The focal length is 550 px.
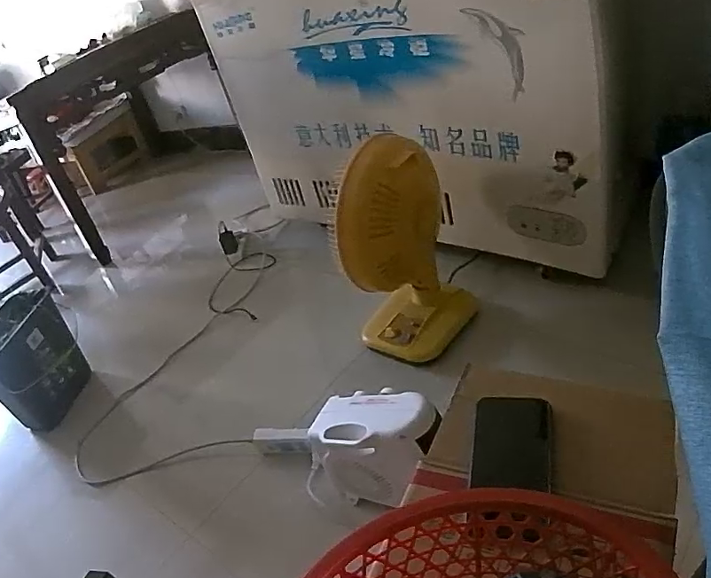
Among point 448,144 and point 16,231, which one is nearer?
point 448,144

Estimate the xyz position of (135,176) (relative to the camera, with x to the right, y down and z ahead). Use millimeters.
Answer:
(-1178, -671, 2810)

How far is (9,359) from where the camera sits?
1.132 metres

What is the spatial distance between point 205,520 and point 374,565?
2.491 feet

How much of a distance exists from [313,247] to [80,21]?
7.678 feet

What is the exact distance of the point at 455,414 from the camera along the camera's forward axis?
0.492 metres

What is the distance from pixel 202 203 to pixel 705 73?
73.08 inches

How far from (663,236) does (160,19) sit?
86.58 inches

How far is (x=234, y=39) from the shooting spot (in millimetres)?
1375

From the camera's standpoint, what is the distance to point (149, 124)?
293.6 cm

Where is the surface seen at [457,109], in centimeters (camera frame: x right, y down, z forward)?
(22.3, -40.4, 114.9)

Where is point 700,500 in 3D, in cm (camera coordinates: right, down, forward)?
(19.1, 9.9, 23.6)

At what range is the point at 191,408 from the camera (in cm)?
120.3

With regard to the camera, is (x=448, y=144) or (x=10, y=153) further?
(x=10, y=153)

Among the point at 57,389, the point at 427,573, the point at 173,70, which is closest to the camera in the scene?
the point at 427,573

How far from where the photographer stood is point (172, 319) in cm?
152.4

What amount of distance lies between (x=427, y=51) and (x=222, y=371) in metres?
0.879

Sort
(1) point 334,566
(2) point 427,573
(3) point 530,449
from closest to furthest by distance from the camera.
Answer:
(1) point 334,566, (2) point 427,573, (3) point 530,449

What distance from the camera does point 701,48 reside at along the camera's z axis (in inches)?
44.57

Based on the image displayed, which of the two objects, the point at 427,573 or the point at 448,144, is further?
the point at 448,144

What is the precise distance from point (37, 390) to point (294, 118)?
3.237ft

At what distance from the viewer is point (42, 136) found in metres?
1.756

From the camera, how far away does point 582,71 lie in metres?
0.928
